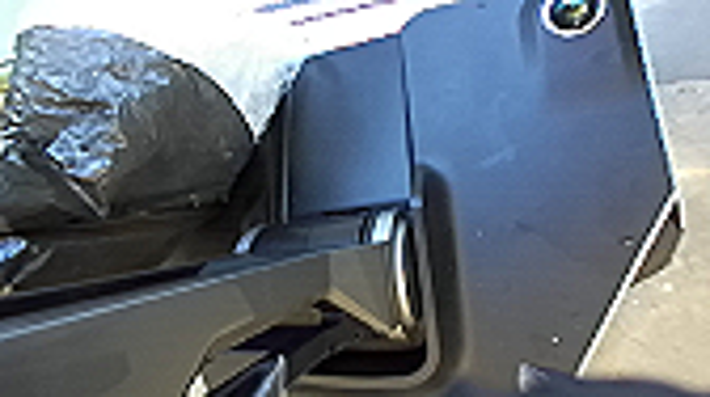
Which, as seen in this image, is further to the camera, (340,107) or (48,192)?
(340,107)

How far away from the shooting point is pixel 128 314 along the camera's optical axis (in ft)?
0.44

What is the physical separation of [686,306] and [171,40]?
756 millimetres

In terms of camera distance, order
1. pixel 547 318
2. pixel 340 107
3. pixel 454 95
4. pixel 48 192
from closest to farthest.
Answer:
pixel 48 192, pixel 547 318, pixel 454 95, pixel 340 107

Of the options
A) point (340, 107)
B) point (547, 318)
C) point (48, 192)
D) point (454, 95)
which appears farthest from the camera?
point (340, 107)

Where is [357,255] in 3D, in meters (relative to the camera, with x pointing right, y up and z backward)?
(0.003, -0.045, -0.302)

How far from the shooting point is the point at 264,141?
52.8cm

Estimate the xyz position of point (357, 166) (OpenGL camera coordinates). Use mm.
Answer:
(4, 41, -492)

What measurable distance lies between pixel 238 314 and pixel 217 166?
251 mm

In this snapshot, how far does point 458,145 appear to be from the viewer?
0.42 metres

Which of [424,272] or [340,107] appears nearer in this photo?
[424,272]

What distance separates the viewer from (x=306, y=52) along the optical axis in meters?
0.58

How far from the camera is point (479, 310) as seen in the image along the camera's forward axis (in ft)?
1.22

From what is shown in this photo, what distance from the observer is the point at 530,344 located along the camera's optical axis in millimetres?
352

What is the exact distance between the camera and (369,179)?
0.48 meters

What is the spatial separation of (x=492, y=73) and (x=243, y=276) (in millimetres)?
354

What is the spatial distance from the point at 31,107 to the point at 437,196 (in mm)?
372

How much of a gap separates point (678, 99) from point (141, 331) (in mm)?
718

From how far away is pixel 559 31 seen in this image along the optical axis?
0.39 metres

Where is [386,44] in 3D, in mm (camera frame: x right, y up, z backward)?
(45, 213, -525)

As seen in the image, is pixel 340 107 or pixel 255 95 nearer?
pixel 255 95

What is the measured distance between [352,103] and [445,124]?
0.490 feet

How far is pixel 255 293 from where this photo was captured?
199 millimetres
